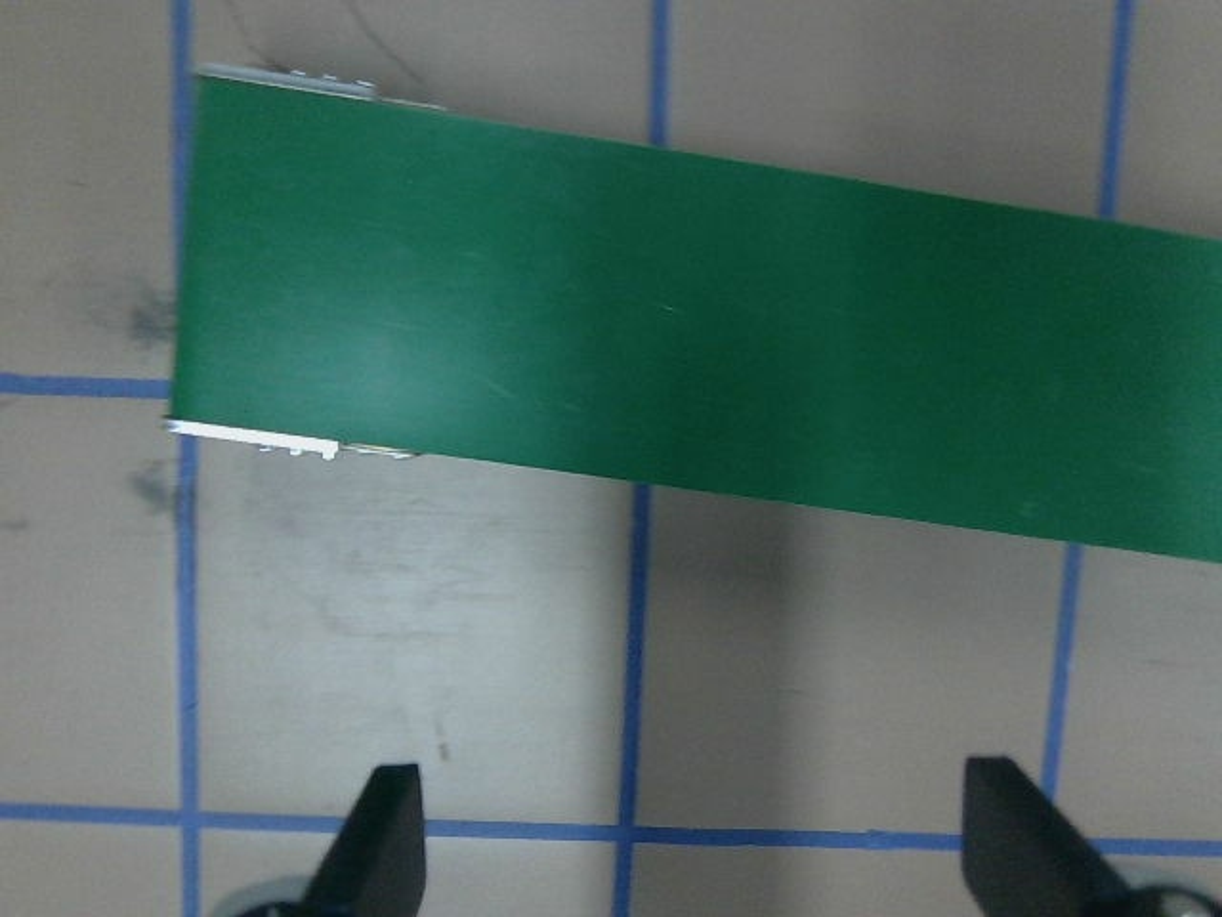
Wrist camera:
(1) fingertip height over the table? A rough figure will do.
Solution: 32 cm
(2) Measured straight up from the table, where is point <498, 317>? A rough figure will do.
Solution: 7 cm
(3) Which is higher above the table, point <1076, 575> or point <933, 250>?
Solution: point <933, 250>
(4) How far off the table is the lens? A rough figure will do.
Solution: 48 cm
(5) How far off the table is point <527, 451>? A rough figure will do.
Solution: 7 cm
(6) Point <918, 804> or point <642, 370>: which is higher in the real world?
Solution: point <642, 370>
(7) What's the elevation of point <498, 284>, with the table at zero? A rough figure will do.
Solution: 7 cm
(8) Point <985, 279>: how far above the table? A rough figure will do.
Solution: 6 cm
